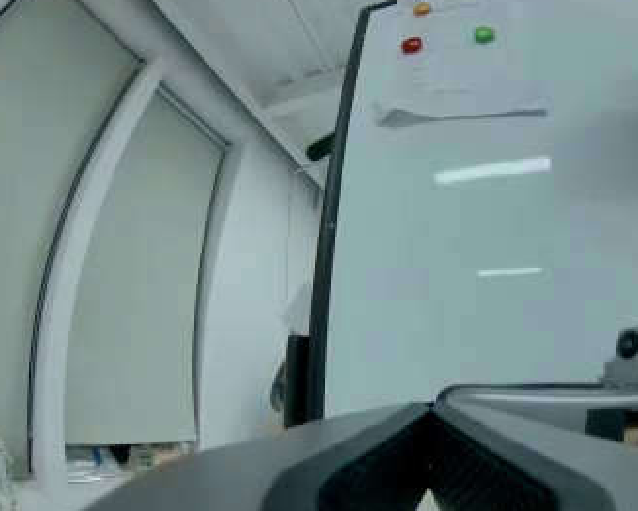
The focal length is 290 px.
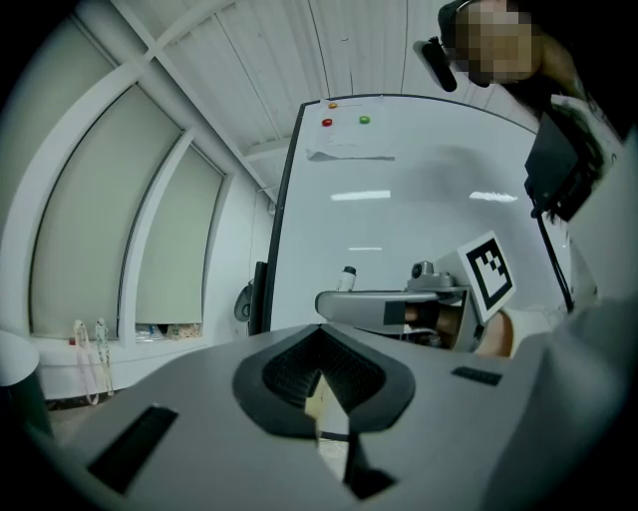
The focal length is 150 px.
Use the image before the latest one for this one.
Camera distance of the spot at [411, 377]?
Roughly 23.5 cm.
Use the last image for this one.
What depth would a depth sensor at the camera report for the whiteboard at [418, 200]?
Roughly 22.4 cm.
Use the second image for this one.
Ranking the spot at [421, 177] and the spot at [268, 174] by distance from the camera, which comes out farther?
The spot at [268, 174].
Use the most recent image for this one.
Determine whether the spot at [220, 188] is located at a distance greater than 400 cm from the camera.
No.
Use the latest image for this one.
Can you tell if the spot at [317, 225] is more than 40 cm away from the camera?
No.
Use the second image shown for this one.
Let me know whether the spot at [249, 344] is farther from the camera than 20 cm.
No.
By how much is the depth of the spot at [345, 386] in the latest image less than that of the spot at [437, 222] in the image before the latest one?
18.8 cm.
